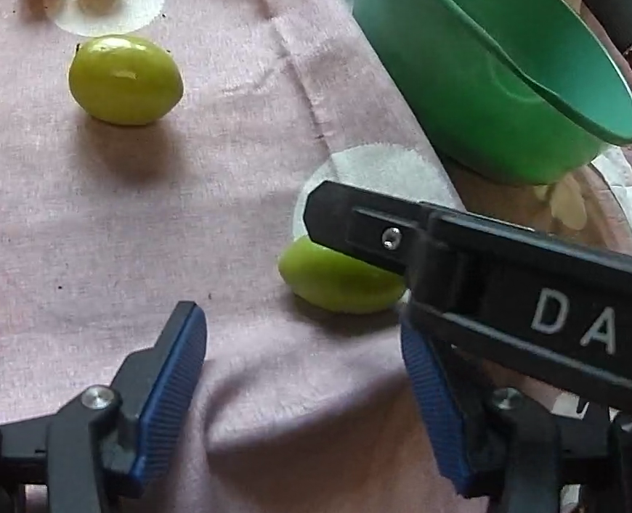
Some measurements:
Of pixel 532,458 and pixel 199,300, which sits deeper in the scene?
Answer: pixel 199,300
Distance from pixel 199,300 to pixel 324,220? Give it in m. Number only.
Answer: 0.055
So is pixel 598,173 further from the camera than 0.14 meters, would you say? Yes or no?
Answer: Yes.
Camera distance of pixel 38,181? Give it in m. Number only.
Answer: 0.140
So how far away from us is pixel 8,119 in this picture? Give it in m. Number only.
Answer: 0.143
camera to pixel 134,273 distance pls
Give it in m. Number only.
Answer: 0.144
How far does pixel 598,173 sit from pixel 532,458? Give it in m. Number only.
Answer: 0.340
